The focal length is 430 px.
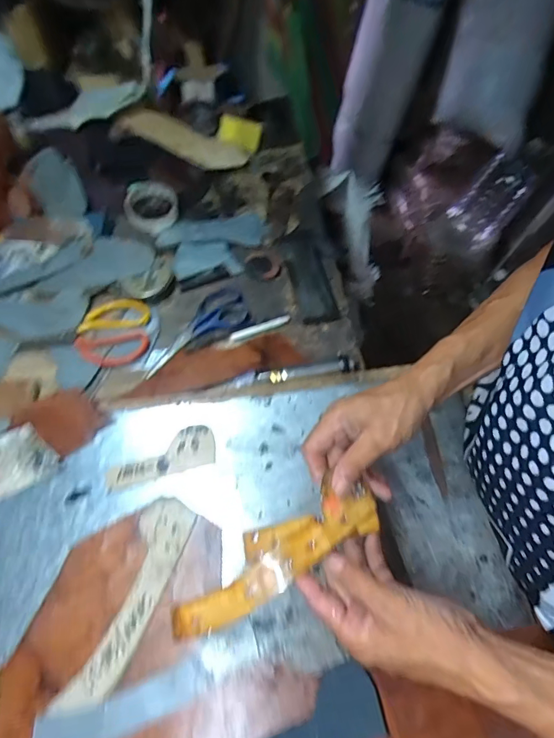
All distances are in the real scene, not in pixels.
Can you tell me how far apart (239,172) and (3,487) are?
64.8cm

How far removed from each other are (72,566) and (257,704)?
0.220m

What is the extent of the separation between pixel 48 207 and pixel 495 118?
1.573 m

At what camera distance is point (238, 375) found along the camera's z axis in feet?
1.836

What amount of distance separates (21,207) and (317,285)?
1.781 ft

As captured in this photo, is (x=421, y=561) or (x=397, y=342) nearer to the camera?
(x=421, y=561)

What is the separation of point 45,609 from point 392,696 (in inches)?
13.07

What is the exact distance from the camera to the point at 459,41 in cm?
140.3

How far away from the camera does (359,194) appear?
975 millimetres

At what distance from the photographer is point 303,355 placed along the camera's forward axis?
0.581m

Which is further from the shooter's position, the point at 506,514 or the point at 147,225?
the point at 147,225

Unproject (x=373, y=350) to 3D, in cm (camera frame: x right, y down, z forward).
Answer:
(38.2, -7.3, 170.2)

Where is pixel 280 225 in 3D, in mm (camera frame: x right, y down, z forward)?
(5, -247, 736)

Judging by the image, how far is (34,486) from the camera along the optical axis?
0.480 meters

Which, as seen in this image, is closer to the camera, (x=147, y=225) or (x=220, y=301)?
(x=220, y=301)

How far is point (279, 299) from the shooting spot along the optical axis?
631mm

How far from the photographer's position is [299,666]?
1.272 ft

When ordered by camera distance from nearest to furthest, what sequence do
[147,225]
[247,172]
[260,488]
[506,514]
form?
[506,514] → [260,488] → [147,225] → [247,172]

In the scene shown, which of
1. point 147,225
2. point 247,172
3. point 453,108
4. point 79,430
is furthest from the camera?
point 453,108

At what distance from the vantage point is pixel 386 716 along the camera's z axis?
14.42 inches

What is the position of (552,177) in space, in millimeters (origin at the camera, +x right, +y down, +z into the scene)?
(912, -636, 1421)

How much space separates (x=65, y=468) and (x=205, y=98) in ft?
2.623

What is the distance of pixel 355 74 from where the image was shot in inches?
65.43
